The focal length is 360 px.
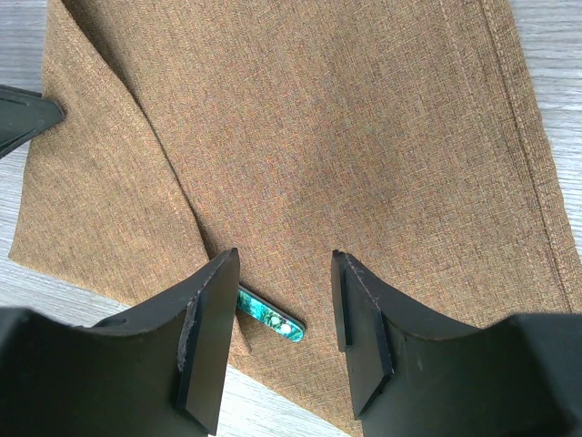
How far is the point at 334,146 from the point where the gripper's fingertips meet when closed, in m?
0.075

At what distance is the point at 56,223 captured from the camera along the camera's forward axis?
0.265 m

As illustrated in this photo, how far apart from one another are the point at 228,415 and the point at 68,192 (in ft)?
0.666

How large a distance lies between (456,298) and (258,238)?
0.382 feet

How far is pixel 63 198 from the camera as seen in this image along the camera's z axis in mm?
259

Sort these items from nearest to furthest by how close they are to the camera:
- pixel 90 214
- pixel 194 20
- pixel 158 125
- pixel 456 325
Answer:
pixel 456 325
pixel 194 20
pixel 158 125
pixel 90 214

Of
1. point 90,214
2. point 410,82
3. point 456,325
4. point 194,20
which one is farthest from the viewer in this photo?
point 90,214

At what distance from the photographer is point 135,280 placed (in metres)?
0.257

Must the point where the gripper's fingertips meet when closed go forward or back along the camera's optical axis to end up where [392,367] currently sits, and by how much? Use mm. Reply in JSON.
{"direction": "back", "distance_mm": 80}

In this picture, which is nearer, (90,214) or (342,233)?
(342,233)

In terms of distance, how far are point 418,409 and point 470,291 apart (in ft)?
0.477

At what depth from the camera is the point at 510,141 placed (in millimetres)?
165

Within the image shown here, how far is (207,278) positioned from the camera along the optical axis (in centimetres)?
10.8

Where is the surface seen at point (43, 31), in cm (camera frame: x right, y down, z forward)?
(-16.6, -12.4, 23.5)

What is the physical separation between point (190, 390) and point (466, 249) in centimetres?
15.4

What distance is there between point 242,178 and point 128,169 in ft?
0.278

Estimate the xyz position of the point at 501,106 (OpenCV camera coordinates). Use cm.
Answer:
(9.7, -5.1, 16.3)

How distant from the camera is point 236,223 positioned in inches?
8.78

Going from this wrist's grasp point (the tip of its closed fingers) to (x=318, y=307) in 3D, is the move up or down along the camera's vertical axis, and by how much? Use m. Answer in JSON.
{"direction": "down", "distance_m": 0.037}

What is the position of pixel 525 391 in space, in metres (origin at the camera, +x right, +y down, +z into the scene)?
(0.023, 0.017, 0.035)

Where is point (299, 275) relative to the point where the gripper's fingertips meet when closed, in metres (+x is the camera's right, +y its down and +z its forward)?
(0.007, 0.017, 0.068)

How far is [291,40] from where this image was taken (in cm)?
18.5

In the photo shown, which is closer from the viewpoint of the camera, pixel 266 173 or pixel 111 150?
pixel 266 173

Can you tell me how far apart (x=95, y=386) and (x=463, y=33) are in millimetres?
186

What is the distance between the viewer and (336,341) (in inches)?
8.68

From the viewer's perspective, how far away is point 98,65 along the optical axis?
0.227m

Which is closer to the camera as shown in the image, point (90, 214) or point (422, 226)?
point (422, 226)
